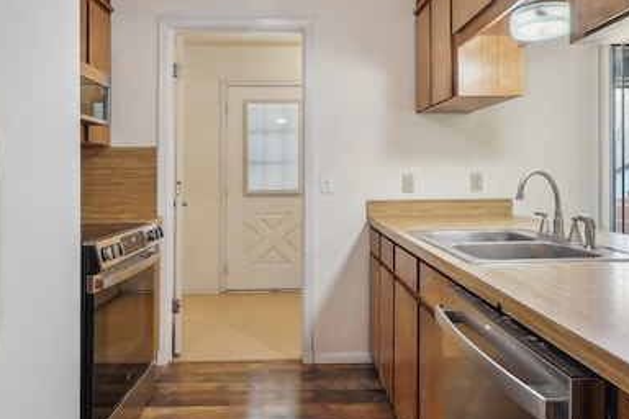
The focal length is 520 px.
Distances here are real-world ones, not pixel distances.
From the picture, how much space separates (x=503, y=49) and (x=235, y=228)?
3268mm

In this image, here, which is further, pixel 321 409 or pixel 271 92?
pixel 271 92

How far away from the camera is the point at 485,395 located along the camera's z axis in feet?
3.73

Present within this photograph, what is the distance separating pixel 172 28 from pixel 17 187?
7.23ft

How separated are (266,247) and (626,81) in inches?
130

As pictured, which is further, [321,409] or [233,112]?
[233,112]

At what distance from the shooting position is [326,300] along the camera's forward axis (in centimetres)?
317

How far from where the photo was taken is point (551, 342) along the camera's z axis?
89 cm

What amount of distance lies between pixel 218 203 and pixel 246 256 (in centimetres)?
58

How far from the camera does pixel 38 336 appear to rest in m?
1.27

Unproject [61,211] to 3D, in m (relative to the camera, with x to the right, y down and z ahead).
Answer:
(-0.66, 0.01, 1.39)

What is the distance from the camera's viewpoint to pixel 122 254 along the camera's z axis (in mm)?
2142

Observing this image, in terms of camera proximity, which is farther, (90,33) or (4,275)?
(90,33)

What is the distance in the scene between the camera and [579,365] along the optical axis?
2.74ft

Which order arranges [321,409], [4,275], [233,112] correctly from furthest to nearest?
[233,112] > [321,409] > [4,275]

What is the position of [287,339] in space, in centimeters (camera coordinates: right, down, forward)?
(-18, 89, 362)

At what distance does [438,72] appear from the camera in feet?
8.77

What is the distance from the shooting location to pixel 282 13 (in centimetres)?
310

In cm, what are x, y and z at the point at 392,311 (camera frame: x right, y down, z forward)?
(36, 48, 245)

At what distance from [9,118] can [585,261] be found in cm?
148

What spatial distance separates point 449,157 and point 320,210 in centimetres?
84

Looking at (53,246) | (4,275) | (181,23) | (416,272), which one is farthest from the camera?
(181,23)

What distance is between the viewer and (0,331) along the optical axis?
1.08 meters
